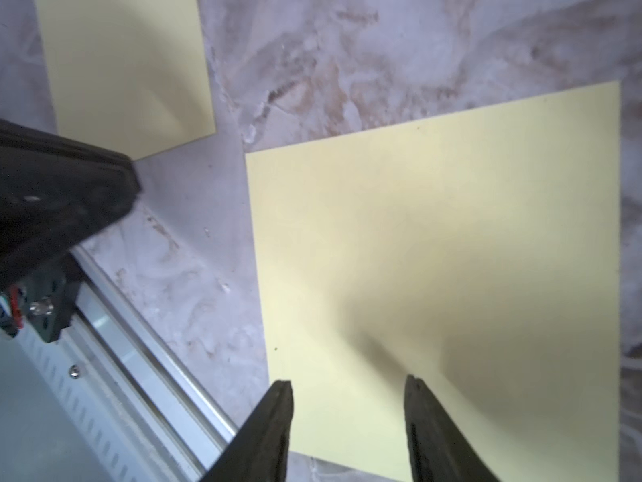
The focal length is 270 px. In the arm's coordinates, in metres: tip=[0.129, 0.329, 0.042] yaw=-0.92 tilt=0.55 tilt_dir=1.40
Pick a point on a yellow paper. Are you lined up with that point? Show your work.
Yellow paper: pixel (123, 49)
Going straight down, the gripper lands at: (375, 356)
Gap right in the picture ≈ -0.155 m
Gap up in the picture ≈ 0.150 m
Picture right, in the arm's axes = (cos(yaw), sin(yaw)) = (cos(-0.92), sin(-0.92)) = (0.606, -0.796)
Picture up, in the arm's axes = (-sin(yaw), cos(yaw)) = (0.796, 0.606)
Move = gap right × picture right + gap up × picture up = -0.155 × (0.606, -0.796) + 0.150 × (0.796, 0.606) = (0.025, 0.214) m
New position = tip + move = (0.129, 0.329) + (0.025, 0.214) = (0.154, 0.543) m
Length of the move = √(0.025² + 0.214²) = 0.215 m
Lined up (within 0.02 m)? 0.215 ≥ 0.02, so no
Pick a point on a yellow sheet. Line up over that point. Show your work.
Yellow sheet: pixel (436, 231)
Going straight down, the gripper lands at: (375, 356)
Gap right in the picture ≈ 0.025 m
Gap up in the picture ≈ 0.053 m
Picture right, in the arm's axes = (cos(yaw), sin(yaw)) = (cos(-0.92), sin(-0.92)) = (0.606, -0.796)
Picture up, in the arm's axes = (-sin(yaw), cos(yaw)) = (0.796, 0.606)
Move = gap right × picture right + gap up × picture up = 0.025 × (0.606, -0.796) + 0.053 × (0.796, 0.606) = (0.057, 0.012) m
New position = tip + move = (0.129, 0.329) + (0.057, 0.012) = (0.186, 0.341) m
Length of the move = √(0.057² + 0.012²) = 0.058 m
Lined up already (within 0.02 m)? 0.058 ≥ 0.02, so no
